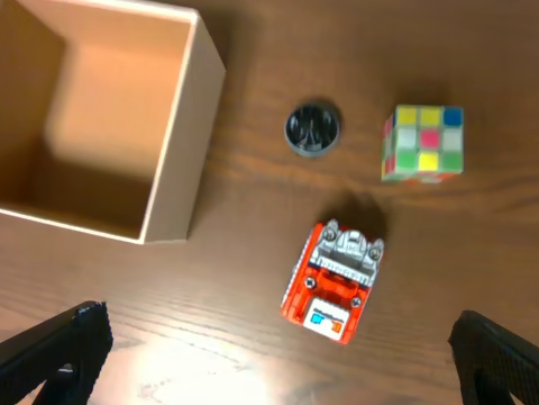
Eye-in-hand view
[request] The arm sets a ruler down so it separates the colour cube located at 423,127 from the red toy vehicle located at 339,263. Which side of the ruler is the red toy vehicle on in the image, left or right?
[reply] left
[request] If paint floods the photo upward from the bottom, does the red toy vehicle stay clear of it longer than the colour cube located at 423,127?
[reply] no
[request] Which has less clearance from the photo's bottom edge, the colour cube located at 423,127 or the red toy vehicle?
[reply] the red toy vehicle
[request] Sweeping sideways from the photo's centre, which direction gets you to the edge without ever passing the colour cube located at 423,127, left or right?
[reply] left
